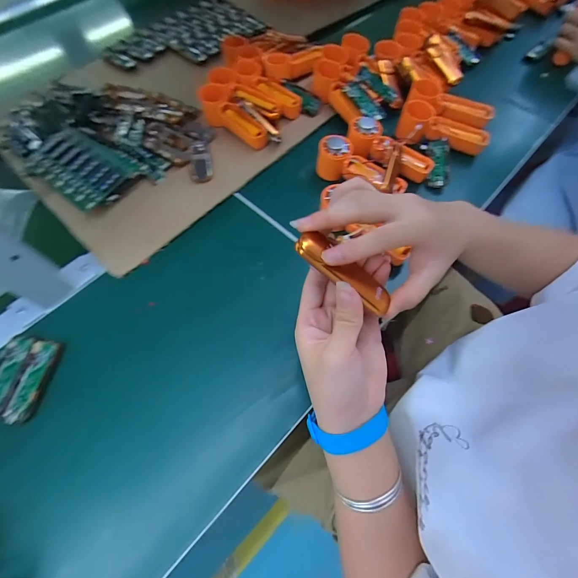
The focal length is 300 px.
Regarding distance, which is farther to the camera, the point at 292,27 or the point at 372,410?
the point at 292,27

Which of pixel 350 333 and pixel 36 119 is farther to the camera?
pixel 36 119

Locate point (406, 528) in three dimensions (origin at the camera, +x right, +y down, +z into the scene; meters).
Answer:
(0.096, 0.194, 0.247)

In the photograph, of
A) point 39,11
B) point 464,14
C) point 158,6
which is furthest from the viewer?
point 39,11

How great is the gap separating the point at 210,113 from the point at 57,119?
0.238 metres

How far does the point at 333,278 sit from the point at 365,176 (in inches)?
10.02

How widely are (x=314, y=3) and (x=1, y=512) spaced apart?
102.2 cm

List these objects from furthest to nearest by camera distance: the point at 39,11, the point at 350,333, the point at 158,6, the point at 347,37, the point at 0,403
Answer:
the point at 39,11
the point at 158,6
the point at 347,37
the point at 0,403
the point at 350,333

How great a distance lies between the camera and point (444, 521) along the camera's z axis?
0.619ft

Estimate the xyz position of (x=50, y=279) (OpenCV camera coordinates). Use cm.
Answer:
(-28.5, -1.2, 36.3)

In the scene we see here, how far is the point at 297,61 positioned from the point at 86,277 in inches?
18.84

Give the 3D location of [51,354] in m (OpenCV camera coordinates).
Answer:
(-0.260, 0.072, 0.332)

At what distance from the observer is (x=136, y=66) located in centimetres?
57.5

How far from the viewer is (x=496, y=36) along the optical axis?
1.891 ft

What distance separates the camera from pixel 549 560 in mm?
133

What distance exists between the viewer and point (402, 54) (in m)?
0.519

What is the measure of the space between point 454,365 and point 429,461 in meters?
0.143

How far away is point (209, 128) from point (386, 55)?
1.058 ft

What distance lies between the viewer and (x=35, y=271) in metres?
0.356

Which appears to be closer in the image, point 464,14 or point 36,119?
point 36,119

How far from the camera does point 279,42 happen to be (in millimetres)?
525

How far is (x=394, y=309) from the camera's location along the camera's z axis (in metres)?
0.229

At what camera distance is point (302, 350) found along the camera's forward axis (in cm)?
23.6
